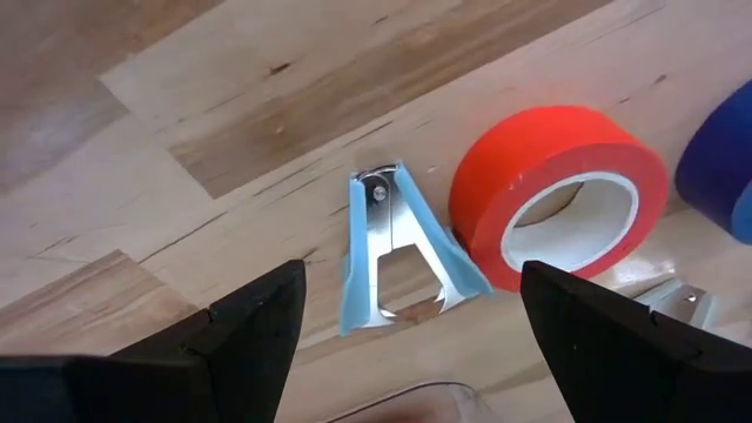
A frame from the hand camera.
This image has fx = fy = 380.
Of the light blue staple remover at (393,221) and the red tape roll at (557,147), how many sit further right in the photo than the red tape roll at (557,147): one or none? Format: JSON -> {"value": "none"}
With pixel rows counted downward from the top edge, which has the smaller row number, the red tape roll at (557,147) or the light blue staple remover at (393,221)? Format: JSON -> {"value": "the red tape roll"}
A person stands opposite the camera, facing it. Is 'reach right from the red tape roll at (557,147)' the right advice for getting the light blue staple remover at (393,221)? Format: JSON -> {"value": "yes"}
